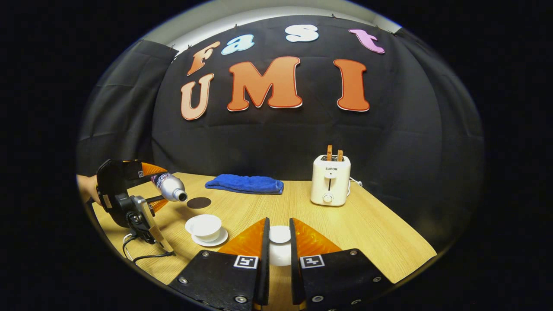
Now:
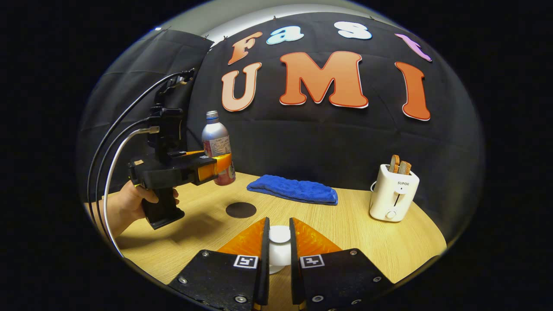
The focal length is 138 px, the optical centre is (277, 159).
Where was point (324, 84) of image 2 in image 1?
[263, 90]
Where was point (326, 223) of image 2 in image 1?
[269, 210]
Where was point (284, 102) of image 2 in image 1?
[230, 109]
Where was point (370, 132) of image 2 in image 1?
[307, 127]
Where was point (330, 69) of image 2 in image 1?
[269, 75]
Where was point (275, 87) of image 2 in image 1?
[224, 95]
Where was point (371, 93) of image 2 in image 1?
[306, 92]
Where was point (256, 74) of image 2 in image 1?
[209, 85]
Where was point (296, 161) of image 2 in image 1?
[245, 160]
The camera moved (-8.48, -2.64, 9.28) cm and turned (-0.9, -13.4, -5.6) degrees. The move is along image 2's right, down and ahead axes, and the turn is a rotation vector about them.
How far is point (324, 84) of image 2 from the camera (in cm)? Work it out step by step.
In image 1: (263, 90)
Lens distortion: too large to triangulate
Estimated depth ≈ 47.1 cm
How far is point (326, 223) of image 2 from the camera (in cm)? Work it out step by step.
In image 1: (269, 210)
Lens distortion: too large to triangulate
Estimated depth ≈ 33.2 cm
